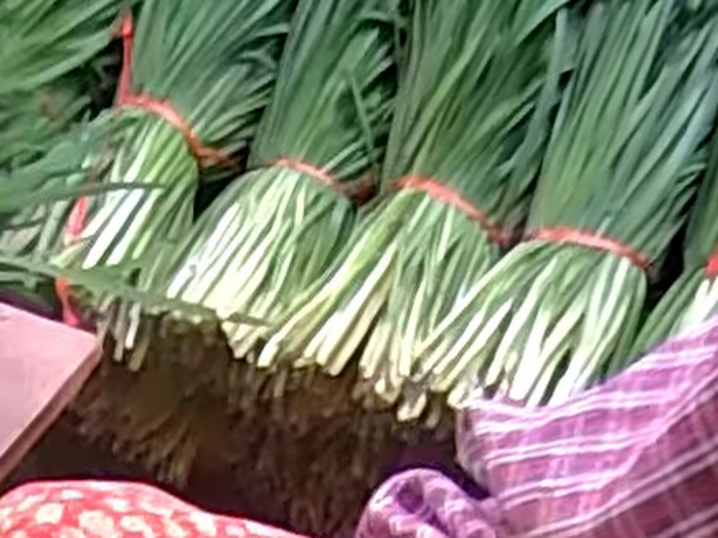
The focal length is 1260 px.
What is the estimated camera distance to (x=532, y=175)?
787 mm

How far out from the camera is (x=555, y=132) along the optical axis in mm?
783

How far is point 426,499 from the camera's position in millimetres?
334

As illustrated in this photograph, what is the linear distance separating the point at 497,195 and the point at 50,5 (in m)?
0.375

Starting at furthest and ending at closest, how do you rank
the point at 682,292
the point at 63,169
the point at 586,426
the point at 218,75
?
the point at 218,75
the point at 63,169
the point at 682,292
the point at 586,426

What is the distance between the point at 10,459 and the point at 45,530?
126 millimetres

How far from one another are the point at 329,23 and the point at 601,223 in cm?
23.5

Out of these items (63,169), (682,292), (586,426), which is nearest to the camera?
(586,426)

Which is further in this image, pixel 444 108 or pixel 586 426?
pixel 444 108

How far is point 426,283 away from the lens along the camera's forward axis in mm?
745

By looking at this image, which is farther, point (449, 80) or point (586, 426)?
point (449, 80)

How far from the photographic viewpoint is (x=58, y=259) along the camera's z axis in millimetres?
741

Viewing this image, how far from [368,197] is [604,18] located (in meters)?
0.185

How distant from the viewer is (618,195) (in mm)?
751

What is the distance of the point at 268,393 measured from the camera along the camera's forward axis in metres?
0.787

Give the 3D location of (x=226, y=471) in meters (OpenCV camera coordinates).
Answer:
(-0.097, 0.149, 0.922)

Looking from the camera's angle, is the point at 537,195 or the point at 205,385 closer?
the point at 537,195

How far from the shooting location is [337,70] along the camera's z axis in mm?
844

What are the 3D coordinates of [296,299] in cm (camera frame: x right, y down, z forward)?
(-3.8, 1.9, 77.2)

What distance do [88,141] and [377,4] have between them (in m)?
0.217

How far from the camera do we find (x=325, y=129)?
83.6 cm

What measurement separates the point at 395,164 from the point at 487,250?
82 millimetres

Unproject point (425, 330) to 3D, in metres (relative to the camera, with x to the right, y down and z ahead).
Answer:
(0.038, 0.036, 0.726)
